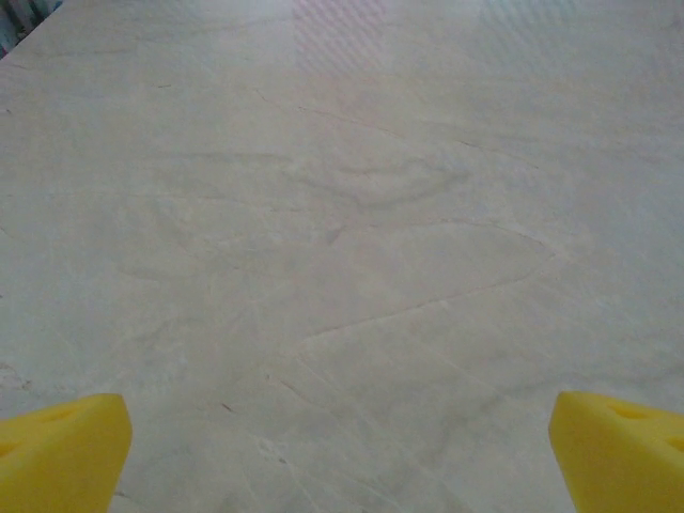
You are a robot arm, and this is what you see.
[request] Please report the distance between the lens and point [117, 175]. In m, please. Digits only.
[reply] 0.229
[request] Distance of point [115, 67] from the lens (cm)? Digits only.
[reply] 30.3
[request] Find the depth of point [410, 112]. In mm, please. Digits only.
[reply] 262
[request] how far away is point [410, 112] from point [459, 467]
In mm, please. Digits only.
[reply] 203
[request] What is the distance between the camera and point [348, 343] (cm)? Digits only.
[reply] 16.6
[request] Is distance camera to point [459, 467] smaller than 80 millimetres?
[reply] Nope.
